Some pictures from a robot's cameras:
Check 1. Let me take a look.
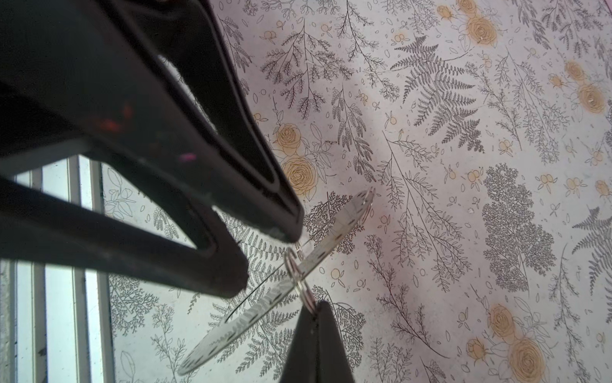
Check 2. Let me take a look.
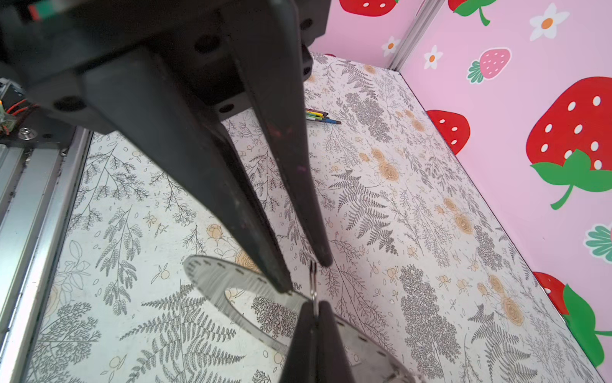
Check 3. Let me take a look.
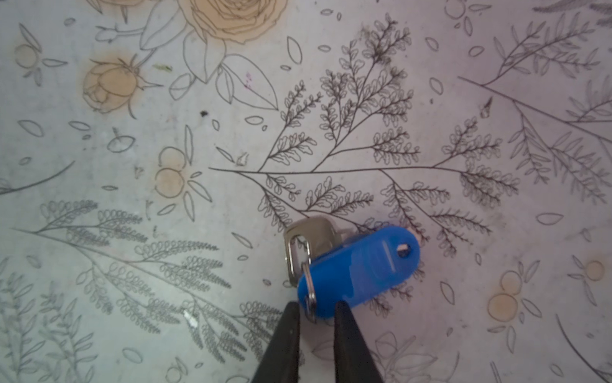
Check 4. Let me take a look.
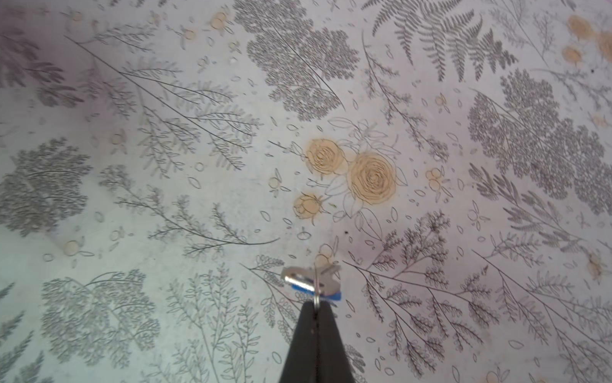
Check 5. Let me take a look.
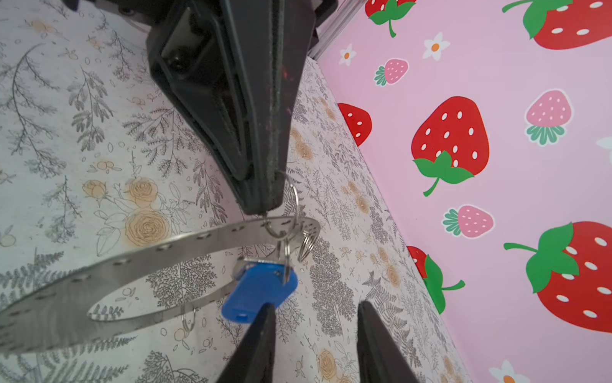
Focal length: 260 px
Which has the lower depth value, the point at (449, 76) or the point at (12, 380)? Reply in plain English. The closer one is the point at (12, 380).
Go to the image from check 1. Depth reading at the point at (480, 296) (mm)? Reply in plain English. About 267 mm from the camera.
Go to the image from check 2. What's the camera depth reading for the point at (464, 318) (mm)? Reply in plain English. About 382 mm from the camera.
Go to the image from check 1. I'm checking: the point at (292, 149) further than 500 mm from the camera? no
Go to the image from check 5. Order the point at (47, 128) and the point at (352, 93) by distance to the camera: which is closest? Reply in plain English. The point at (47, 128) is nearer the lens.
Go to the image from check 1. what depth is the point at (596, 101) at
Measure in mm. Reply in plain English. 323 mm from the camera.
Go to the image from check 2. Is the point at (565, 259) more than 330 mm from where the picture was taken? yes
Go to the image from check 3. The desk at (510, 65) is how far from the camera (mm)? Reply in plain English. I'd say 96 mm.
